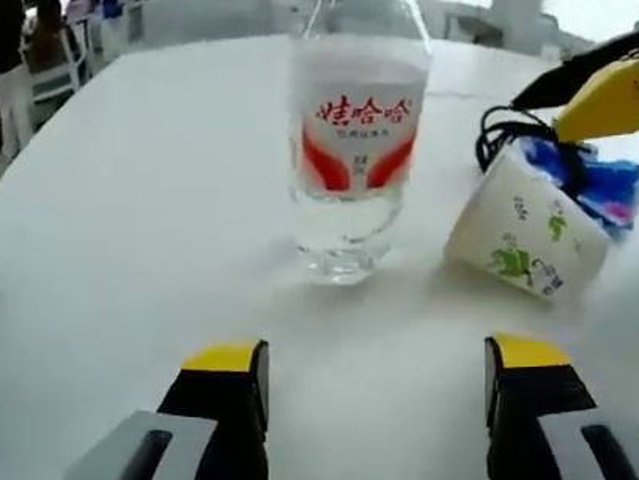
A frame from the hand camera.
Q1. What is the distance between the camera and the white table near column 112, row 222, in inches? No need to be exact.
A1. 8

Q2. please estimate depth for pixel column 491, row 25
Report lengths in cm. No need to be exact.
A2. 210

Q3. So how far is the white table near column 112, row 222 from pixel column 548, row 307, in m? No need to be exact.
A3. 0.30

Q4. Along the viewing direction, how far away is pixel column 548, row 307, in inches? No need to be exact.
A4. 6

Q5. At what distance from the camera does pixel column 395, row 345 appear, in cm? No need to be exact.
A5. 15

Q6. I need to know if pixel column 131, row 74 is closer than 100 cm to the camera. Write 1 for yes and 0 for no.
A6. 1

